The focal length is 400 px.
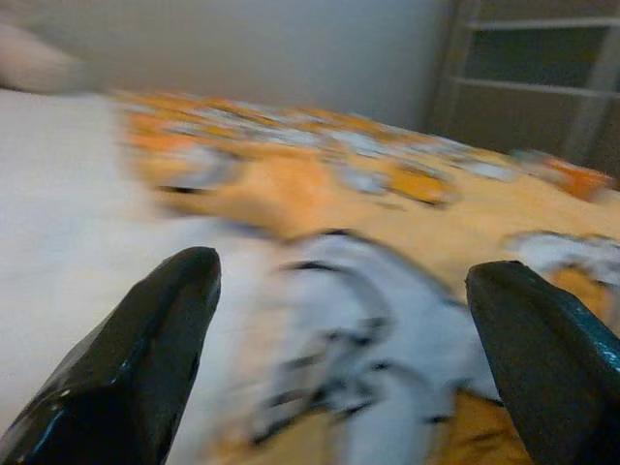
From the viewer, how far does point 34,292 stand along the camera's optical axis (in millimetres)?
251

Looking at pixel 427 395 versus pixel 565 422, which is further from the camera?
pixel 427 395

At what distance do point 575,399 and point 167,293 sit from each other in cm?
7.3

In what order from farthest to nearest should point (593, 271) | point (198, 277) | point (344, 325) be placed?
point (593, 271) > point (344, 325) > point (198, 277)

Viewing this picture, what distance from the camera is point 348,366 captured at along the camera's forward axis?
11.30 inches

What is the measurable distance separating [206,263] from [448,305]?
268 millimetres

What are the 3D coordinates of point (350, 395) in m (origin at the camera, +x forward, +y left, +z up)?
(0.288, -0.026, -0.119)

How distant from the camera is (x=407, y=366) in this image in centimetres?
31.1

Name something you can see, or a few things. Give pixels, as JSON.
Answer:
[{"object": "orange bottle", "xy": [582, 178]}]

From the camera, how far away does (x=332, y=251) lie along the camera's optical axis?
0.30 meters

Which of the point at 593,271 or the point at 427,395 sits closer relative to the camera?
the point at 427,395

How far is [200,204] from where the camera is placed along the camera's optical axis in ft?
1.22

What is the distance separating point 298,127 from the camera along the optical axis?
0.88m

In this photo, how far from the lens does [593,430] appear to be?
0.202 ft

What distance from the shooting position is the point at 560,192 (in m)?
0.69

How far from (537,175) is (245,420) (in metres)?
0.74

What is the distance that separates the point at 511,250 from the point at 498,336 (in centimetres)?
39.1

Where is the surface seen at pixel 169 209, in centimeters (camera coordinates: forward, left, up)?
(37.6, 13.8, 2.1)
